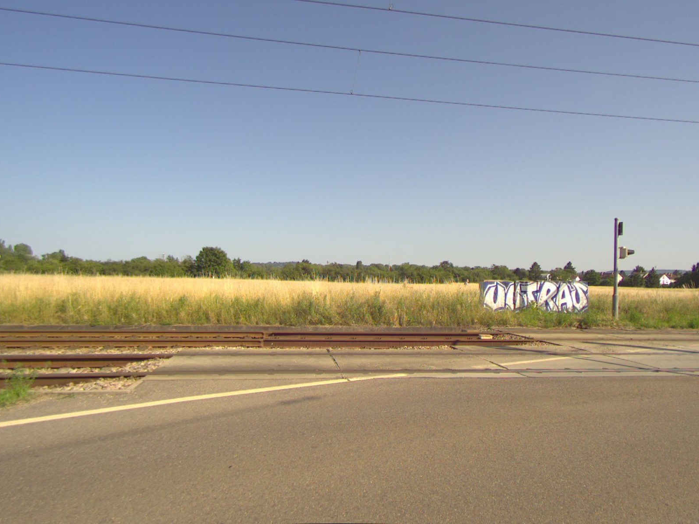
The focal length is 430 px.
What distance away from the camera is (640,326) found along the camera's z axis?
1250cm

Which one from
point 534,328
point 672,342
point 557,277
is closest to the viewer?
point 672,342

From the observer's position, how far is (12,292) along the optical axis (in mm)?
12663

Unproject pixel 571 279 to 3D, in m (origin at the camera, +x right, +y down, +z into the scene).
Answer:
(8.07, 0.62, 15.76)

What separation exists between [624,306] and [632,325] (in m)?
1.66

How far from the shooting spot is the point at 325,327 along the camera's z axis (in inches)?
428

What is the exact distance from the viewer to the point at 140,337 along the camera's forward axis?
28.5ft

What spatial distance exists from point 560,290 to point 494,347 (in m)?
9.20

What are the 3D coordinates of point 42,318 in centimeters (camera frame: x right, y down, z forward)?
(-774, 137, 1071)

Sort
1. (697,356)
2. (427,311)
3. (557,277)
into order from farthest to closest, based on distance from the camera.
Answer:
(557,277), (427,311), (697,356)

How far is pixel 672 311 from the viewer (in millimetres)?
15814

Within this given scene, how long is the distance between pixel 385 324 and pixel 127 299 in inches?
276

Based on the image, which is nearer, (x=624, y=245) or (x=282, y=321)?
(x=282, y=321)

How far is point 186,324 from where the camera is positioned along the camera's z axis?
1031 centimetres

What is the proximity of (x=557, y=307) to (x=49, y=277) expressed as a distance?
15.8 meters

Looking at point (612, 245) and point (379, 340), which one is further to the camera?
point (612, 245)

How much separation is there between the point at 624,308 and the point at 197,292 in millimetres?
13369

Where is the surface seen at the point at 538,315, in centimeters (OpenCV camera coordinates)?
(561, 154, 1288)

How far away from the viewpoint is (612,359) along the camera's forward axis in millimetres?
7148

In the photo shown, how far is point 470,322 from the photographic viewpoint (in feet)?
41.2

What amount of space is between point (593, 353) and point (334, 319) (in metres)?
6.51

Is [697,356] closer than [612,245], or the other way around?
[697,356]

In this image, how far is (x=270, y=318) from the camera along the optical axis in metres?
11.7
